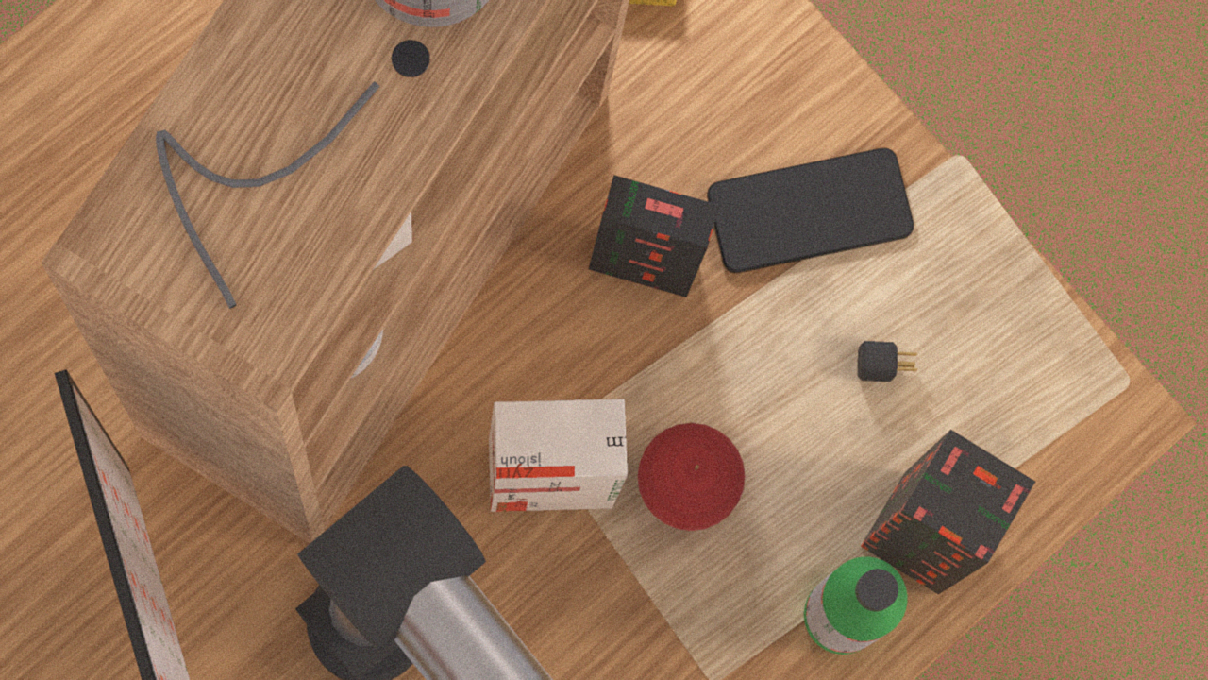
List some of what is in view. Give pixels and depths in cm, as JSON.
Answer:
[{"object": "bottle", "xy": [855, 605], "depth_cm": 204.4}, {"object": "box", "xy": [557, 454], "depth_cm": 203.6}]

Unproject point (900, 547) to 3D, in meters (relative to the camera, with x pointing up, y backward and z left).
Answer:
(-0.159, -2.126, -0.228)

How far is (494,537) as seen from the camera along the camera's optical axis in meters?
2.191

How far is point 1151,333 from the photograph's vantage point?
9.712 ft

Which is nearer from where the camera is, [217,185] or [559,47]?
[217,185]

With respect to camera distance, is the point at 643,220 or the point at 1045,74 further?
the point at 1045,74

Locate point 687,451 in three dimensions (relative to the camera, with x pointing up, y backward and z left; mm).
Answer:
(-86, -2137, -64)

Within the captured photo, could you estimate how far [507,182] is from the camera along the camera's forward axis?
6.685 ft

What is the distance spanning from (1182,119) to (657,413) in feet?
3.385

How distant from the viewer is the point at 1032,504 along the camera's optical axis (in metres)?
2.225

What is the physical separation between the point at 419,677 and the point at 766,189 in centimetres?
48.4

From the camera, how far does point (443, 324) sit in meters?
2.209

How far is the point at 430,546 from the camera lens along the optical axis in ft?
4.968

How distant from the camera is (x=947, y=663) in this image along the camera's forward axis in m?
2.873

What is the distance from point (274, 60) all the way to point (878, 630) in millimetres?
692

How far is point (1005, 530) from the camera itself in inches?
79.32

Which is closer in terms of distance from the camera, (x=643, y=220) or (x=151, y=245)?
(x=151, y=245)

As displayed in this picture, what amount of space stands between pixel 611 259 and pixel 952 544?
36.8 cm
